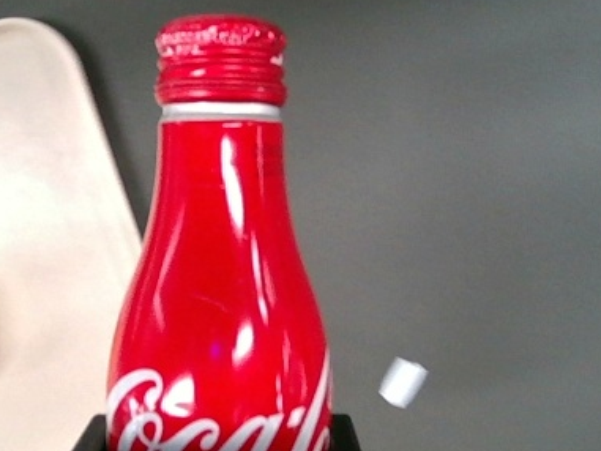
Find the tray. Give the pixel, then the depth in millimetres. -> 8,141, 333mm
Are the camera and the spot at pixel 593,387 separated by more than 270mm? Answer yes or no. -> yes
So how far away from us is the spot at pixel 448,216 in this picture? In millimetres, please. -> The camera depth at the spot at pixel 448,216 is 363mm.
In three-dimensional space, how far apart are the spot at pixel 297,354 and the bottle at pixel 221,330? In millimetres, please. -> Measured in 3D, the distance from the spot at pixel 297,354 to the bottle at pixel 221,330 is 17mm.
